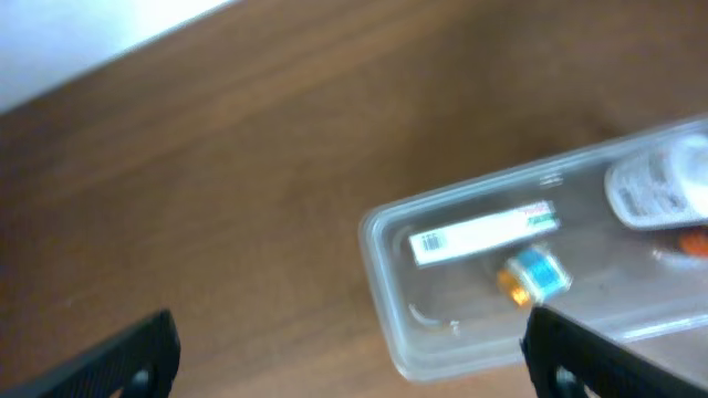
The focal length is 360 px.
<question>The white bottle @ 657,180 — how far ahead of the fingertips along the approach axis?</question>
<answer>0.179 m along the approach axis.</answer>
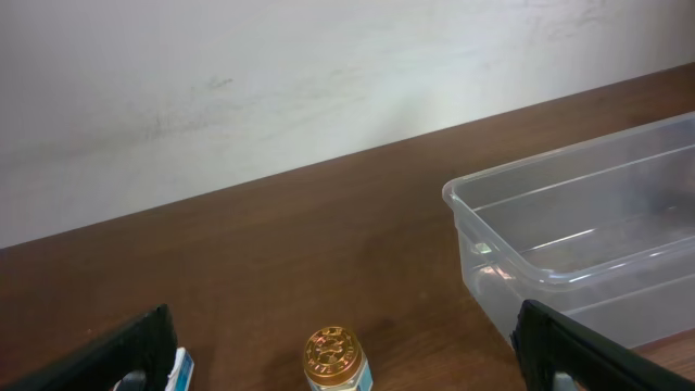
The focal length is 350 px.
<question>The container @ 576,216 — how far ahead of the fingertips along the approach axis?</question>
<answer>0.225 m along the approach axis.</answer>
